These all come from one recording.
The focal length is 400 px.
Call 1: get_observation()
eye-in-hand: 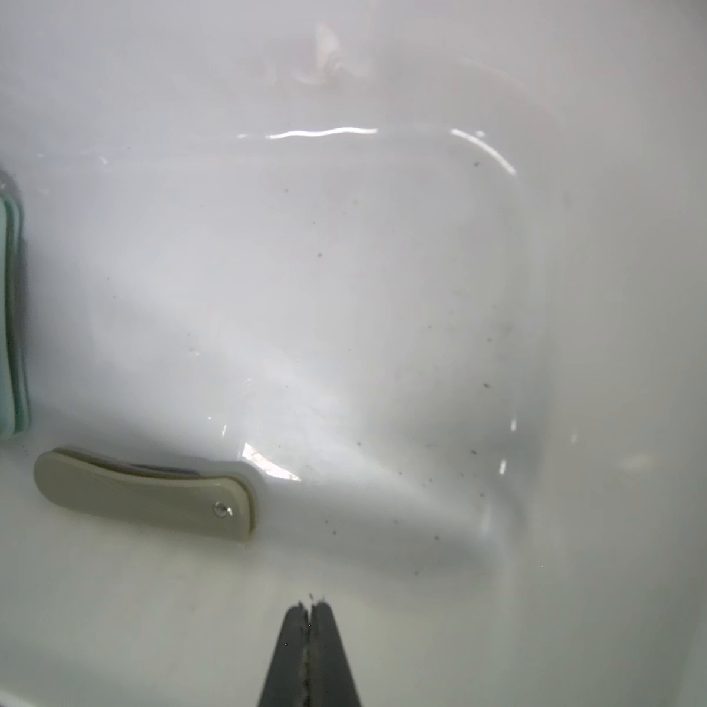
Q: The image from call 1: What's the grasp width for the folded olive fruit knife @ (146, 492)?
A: 2.4 cm
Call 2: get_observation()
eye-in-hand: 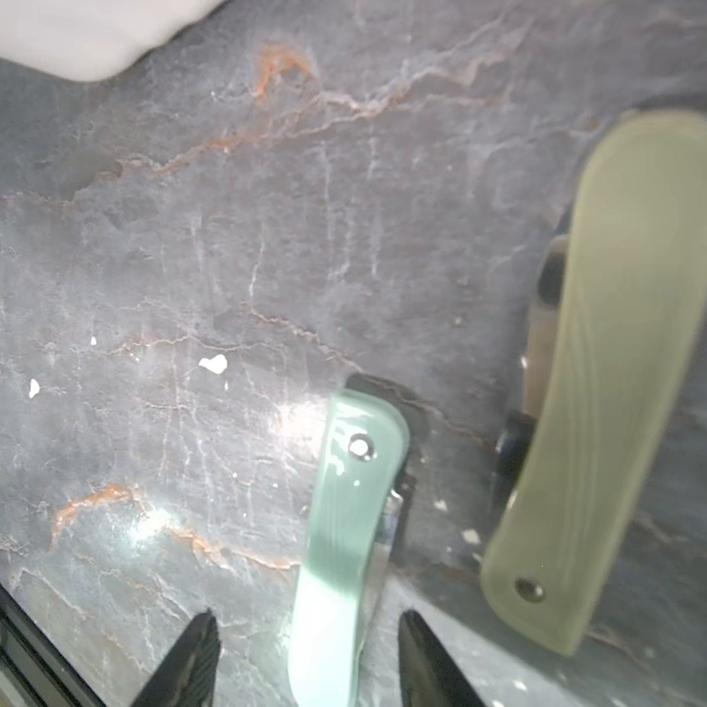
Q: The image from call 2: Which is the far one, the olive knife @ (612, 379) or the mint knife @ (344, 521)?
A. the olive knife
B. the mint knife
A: B
